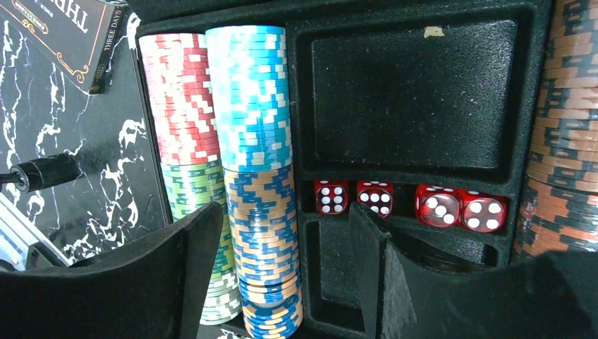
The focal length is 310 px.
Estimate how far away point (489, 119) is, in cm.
13.9
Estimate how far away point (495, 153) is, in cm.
14.2
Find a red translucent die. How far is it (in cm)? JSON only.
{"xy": [436, 199], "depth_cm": 14.0}
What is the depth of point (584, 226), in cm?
10.4
